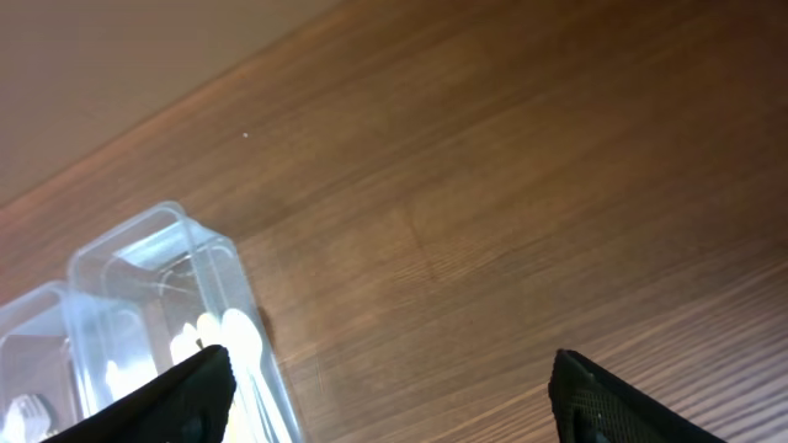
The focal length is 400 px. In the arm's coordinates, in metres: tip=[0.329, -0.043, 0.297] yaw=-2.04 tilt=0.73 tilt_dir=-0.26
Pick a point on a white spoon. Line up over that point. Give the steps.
White spoon: at (239, 330)
Spot straight below the gripper: (448, 343)
Error right in the picture ≈ -0.223 m
Error up in the picture ≈ 0.010 m
Picture right, in the arm's axes = (cos(yaw), sin(yaw)) = (cos(-2.04), sin(-2.04)) = (-0.452, -0.892)
Picture up, in the arm's axes = (-sin(yaw), cos(yaw)) = (0.892, -0.452)
Move = error right × picture right + error up × picture up = -0.223 × (-0.452, -0.892) + 0.010 × (0.892, -0.452) = (0.110, 0.194) m
Goal = tip + move = (0.329, -0.043) + (0.110, 0.194) = (0.439, 0.151) m
Distance to move = √(0.110² + 0.194²) = 0.223 m
Already lined up (within 0.02 m)? 0.223 ≥ 0.02, so no
